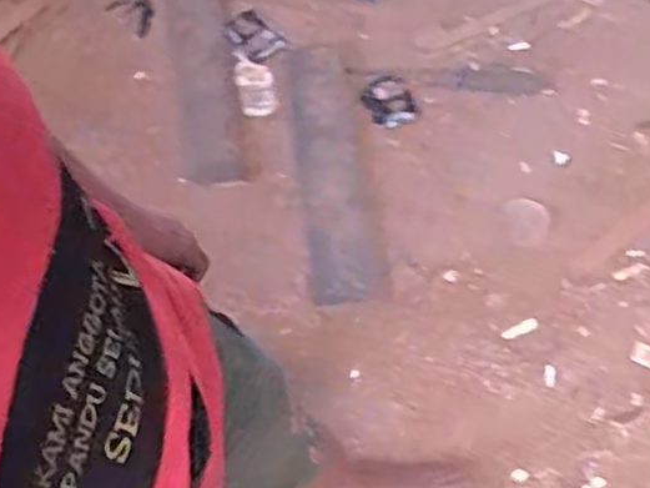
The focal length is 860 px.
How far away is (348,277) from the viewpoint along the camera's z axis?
63.57 inches

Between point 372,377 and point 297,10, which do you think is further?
point 297,10

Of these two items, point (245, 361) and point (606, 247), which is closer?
point (245, 361)

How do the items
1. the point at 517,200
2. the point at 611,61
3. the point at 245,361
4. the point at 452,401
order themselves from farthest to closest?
the point at 611,61, the point at 517,200, the point at 452,401, the point at 245,361

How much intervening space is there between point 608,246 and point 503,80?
40.2 cm

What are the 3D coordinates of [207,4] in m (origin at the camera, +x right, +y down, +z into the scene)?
(-0.261, -0.533, 1.889)

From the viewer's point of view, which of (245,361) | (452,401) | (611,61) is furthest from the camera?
(611,61)

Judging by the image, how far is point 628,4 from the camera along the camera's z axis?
194.0 cm

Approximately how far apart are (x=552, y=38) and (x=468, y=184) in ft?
1.37

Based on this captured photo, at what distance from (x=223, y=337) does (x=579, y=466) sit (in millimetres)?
975

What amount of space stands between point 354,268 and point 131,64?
693 mm

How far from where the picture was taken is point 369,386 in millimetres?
1538

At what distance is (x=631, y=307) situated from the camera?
162.4cm

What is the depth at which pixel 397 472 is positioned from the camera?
1481 millimetres

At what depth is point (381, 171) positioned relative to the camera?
5.589 ft

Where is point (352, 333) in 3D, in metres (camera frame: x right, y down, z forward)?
(0.050, 0.164, 1.578)

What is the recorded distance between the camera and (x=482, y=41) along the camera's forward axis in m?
1.85

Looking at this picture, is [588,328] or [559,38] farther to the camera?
[559,38]

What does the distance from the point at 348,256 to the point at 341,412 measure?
29.4 centimetres

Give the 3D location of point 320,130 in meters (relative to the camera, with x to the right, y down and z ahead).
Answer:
(-0.010, -0.230, 1.739)

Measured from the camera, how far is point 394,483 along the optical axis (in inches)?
58.01

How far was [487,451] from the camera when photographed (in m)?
1.50

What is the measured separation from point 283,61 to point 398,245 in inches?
19.25
